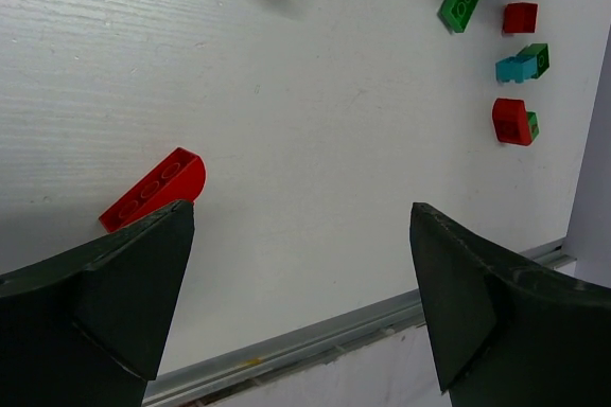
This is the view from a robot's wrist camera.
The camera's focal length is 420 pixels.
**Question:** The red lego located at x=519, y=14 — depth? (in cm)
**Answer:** 45.2 cm

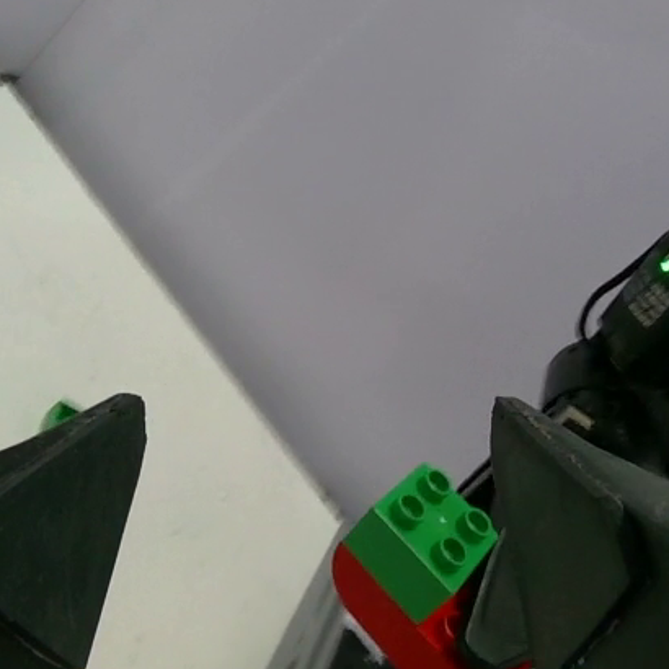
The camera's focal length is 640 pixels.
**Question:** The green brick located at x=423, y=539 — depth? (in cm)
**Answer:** 18.3 cm

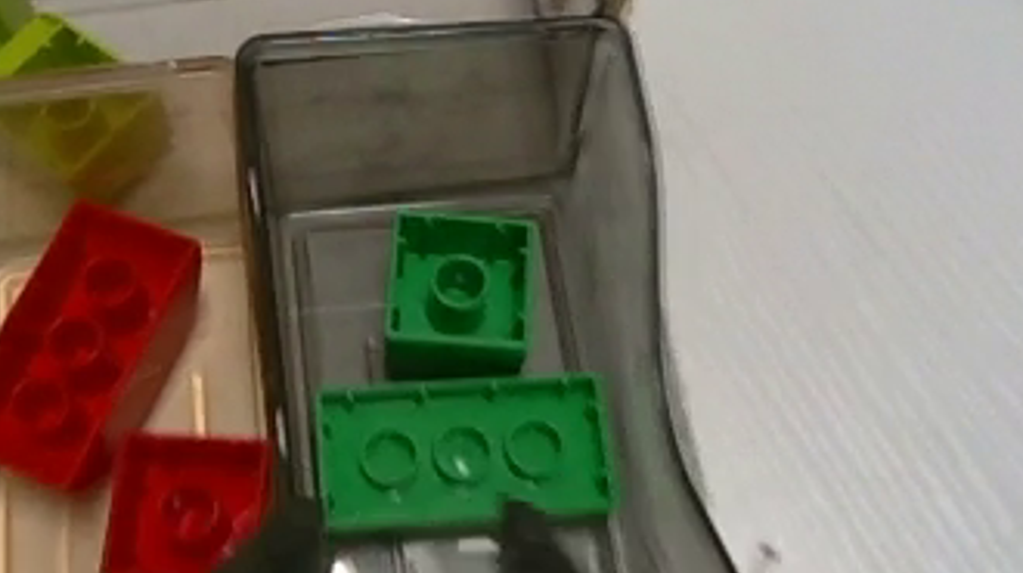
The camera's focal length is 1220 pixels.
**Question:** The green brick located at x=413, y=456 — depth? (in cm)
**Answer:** 26.7 cm

